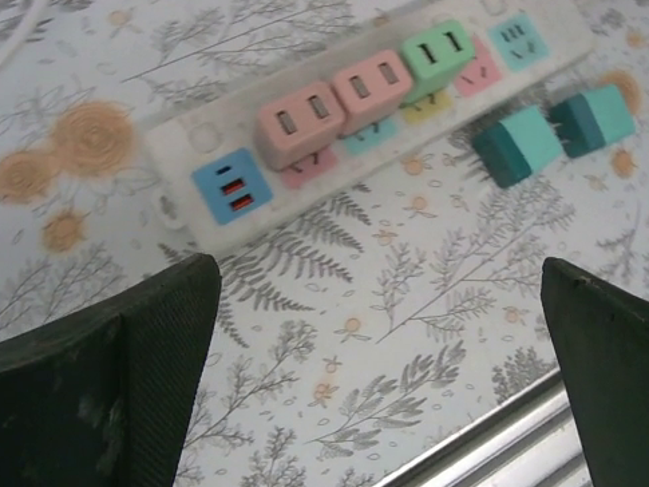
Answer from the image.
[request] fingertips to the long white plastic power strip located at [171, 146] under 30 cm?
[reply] yes
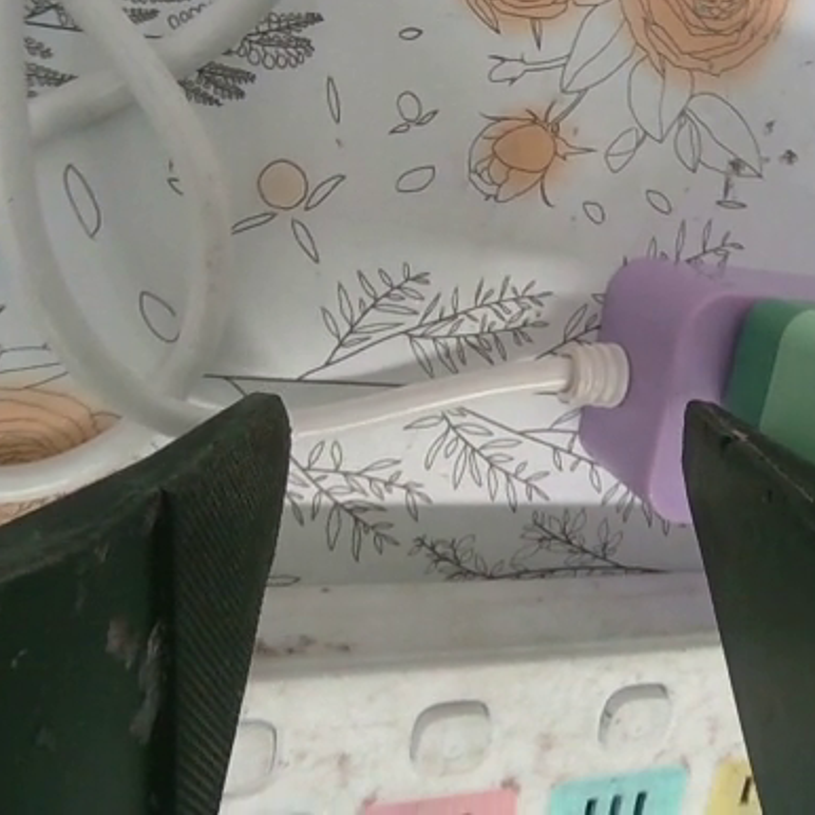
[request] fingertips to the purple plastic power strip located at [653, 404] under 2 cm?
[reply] no
